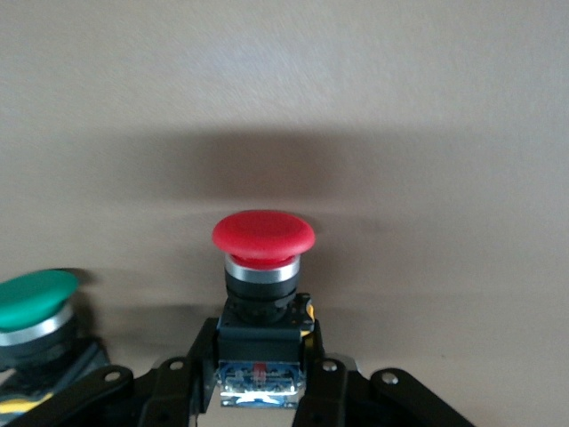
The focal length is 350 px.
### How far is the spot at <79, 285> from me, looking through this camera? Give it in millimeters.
About 162 mm from the camera.

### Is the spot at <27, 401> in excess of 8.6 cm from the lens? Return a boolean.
True

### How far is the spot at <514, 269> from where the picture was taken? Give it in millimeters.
159 mm, roughly.

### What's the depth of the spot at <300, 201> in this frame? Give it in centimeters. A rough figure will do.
Somewhere near 15 cm.

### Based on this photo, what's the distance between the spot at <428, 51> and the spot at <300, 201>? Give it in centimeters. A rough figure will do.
Straight line: 8 cm.

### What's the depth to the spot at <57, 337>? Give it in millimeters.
Roughly 145 mm.

